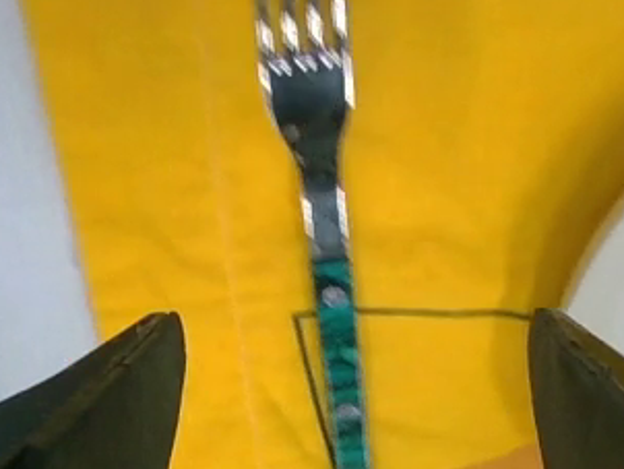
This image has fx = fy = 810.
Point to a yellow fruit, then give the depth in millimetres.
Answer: no yellow fruit visible
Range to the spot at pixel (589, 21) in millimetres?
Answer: 225
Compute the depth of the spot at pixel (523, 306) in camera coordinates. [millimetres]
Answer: 267
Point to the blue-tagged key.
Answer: no blue-tagged key in view
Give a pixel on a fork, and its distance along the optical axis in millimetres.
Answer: (319, 182), 232 millimeters
